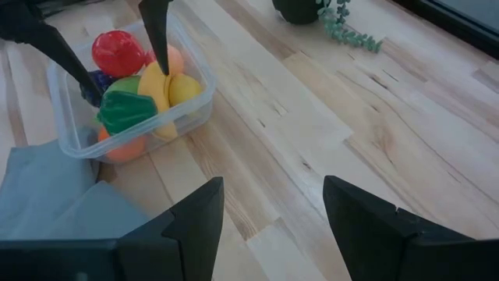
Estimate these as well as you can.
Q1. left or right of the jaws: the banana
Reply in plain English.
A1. Left, no doubt.

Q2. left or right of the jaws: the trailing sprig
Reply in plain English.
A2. Right, no doubt.

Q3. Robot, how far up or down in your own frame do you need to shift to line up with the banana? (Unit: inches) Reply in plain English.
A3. Should be 0.7 inches up.

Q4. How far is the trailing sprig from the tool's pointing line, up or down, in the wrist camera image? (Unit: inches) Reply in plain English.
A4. Offset is 2.9 inches up.

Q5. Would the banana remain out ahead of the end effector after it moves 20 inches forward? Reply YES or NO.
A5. NO.

